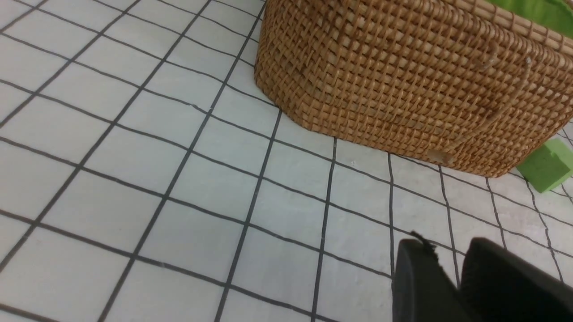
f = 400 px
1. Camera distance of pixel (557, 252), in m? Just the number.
0.318
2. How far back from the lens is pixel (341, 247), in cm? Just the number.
24.4
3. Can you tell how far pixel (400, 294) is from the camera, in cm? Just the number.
10.8
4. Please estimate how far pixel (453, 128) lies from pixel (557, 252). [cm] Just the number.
13.0
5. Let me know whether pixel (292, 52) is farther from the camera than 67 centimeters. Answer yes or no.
No
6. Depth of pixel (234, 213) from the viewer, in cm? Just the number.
23.3
